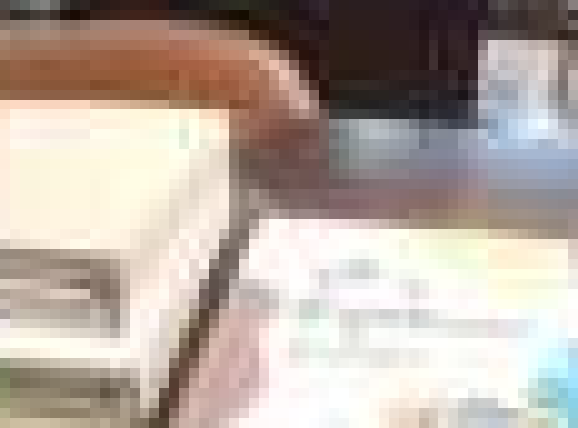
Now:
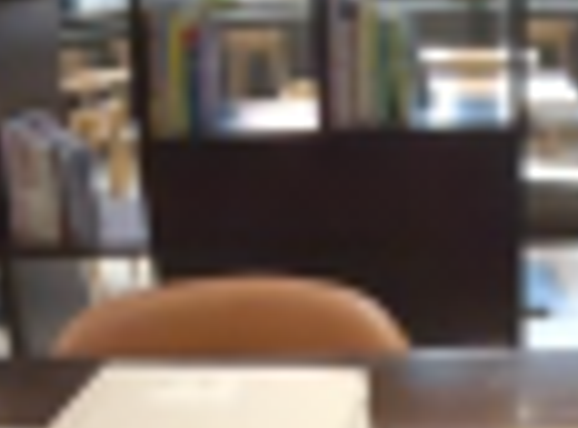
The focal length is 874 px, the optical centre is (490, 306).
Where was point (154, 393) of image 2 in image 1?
out of view
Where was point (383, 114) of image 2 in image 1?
out of view
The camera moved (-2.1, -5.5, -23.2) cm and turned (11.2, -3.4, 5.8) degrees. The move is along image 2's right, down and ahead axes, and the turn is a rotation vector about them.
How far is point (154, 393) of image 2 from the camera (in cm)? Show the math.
Same point in image 1: out of view, so can't triangulate
Estimated depth ≈ 68.3 cm
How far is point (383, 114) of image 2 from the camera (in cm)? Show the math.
Same point in image 1: out of view, so can't triangulate
Estimated depth ≈ 172.0 cm
